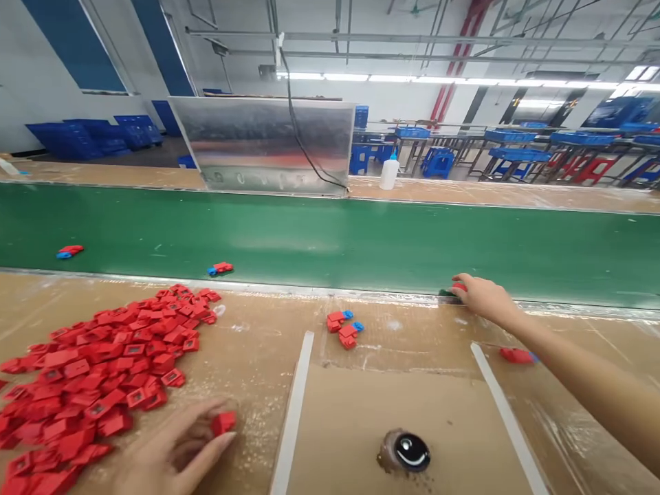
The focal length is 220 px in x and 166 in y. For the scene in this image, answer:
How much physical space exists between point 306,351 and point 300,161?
813 mm

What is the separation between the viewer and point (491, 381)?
31.4 cm

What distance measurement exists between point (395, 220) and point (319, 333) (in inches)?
25.25

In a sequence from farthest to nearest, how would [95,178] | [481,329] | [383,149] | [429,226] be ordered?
[383,149] > [95,178] > [429,226] > [481,329]

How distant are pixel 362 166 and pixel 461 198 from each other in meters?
2.997

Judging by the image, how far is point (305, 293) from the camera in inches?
17.64

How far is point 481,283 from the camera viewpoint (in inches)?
15.56

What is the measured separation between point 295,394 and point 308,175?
0.863 metres

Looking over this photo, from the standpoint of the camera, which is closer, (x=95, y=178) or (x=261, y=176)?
(x=261, y=176)

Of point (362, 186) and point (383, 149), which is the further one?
point (383, 149)

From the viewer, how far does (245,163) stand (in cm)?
85.3

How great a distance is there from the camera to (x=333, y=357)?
1.089 ft

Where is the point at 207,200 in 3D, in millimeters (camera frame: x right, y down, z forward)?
(-503, -253, 900)

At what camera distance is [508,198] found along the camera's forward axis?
991 millimetres

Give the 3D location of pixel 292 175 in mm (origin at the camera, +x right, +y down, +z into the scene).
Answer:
(-149, -377, 882)

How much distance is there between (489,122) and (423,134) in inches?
322.72

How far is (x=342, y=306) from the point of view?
42.1cm

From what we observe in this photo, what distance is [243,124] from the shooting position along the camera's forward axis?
73.7cm

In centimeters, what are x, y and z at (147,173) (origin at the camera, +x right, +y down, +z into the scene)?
(-93.2, -49.7, 112.1)

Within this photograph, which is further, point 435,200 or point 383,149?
point 383,149

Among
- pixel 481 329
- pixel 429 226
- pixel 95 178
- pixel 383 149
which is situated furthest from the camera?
pixel 383 149

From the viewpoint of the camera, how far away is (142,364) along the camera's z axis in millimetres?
285

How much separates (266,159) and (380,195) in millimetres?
499
